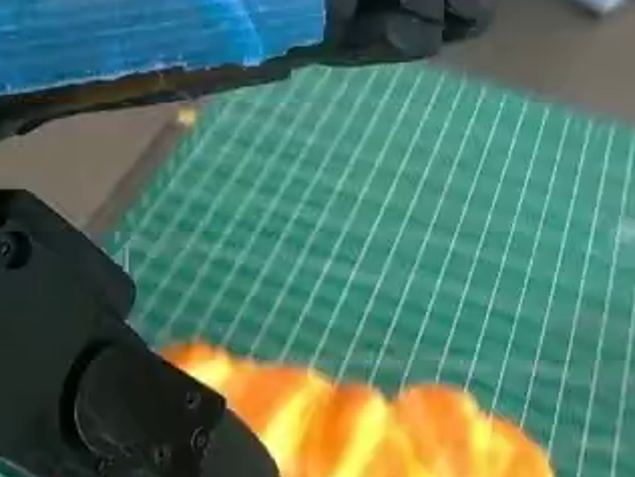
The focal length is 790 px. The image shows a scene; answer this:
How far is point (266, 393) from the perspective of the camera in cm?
19.4

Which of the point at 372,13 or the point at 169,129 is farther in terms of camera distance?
the point at 169,129

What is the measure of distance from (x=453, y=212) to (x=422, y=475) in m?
0.130

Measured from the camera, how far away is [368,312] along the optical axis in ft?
0.858

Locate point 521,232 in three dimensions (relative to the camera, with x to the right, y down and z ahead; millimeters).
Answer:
(74, -2, 287)

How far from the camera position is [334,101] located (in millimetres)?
324

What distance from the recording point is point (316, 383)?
203mm

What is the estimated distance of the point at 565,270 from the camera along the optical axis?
27.7 centimetres

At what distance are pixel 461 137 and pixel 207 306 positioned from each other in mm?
125

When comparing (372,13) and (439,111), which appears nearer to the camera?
(372,13)

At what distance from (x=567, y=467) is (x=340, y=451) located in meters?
0.087

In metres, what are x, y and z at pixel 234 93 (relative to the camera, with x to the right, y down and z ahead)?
(-0.034, -0.060, 0.323)

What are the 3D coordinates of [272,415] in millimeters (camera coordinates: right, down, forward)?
(-10, 41, 187)

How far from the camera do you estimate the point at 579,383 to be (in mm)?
250

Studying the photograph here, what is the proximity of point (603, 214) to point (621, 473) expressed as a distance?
0.100m

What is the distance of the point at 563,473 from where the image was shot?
9.11 inches

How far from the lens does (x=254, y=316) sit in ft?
0.849

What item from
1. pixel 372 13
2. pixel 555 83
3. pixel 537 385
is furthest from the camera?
pixel 555 83

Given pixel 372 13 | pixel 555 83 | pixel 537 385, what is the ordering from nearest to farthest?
pixel 372 13
pixel 537 385
pixel 555 83

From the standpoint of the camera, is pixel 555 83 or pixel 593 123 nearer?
pixel 593 123

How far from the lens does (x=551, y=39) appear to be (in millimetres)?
1288

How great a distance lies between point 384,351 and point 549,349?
0.054m
